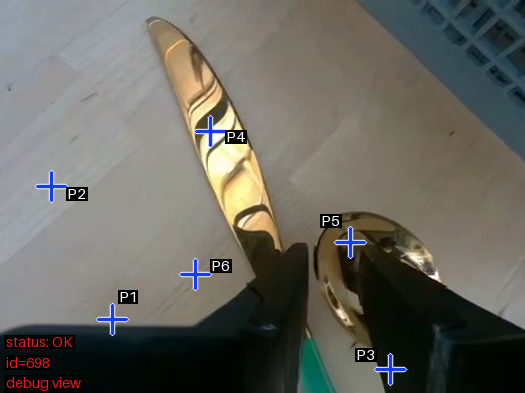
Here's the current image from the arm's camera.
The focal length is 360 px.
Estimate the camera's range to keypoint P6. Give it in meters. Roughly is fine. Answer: 0.12
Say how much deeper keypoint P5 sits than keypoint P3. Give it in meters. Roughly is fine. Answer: 0.05
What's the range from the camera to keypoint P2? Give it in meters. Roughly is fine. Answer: 0.12
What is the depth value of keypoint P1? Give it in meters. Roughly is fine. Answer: 0.12
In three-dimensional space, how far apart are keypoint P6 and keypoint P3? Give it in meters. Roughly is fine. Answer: 0.07
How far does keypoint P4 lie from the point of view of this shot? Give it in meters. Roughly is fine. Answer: 0.13
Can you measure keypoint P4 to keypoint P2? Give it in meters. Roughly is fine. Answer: 0.06
